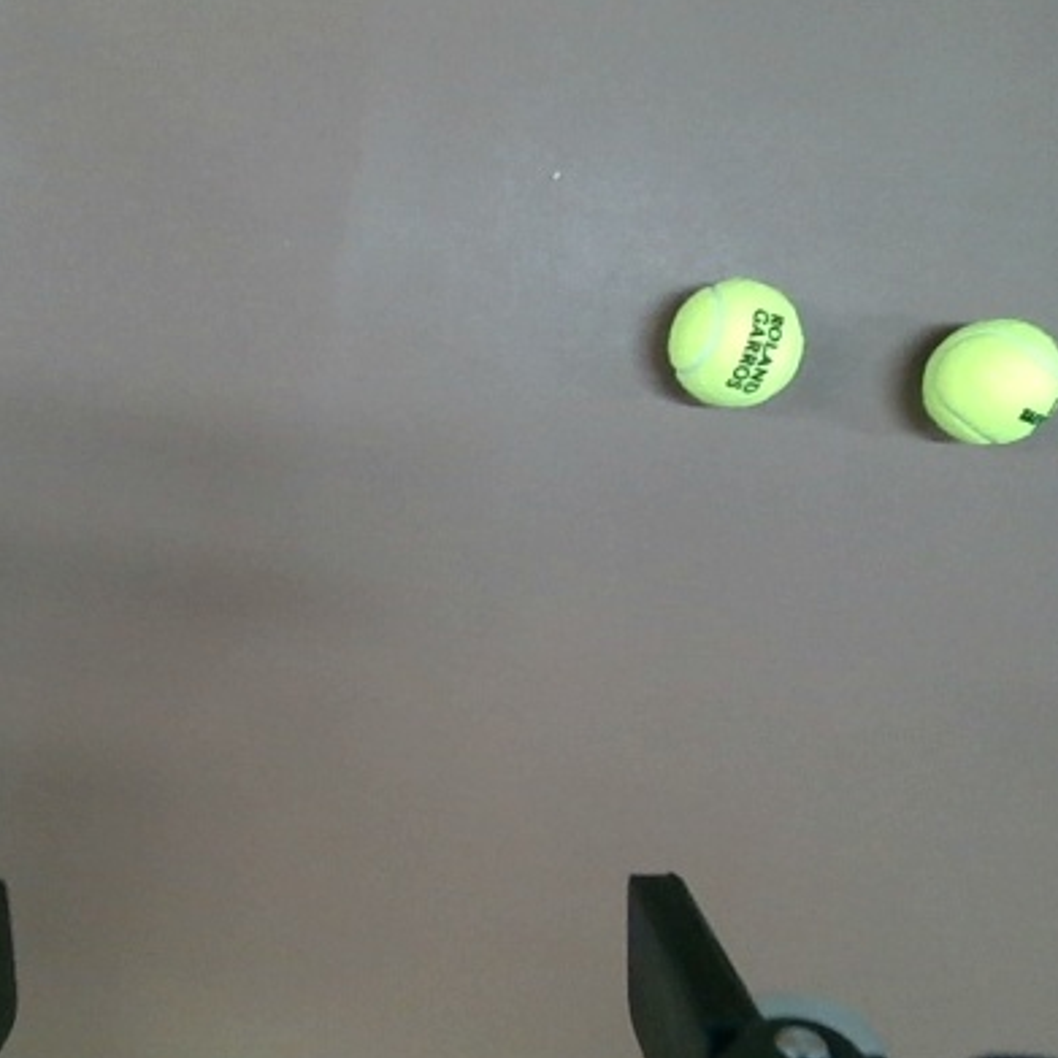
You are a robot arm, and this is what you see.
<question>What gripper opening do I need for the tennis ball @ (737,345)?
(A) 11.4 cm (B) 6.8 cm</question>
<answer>B</answer>
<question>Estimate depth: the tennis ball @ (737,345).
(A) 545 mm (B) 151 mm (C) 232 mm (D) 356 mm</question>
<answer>A</answer>
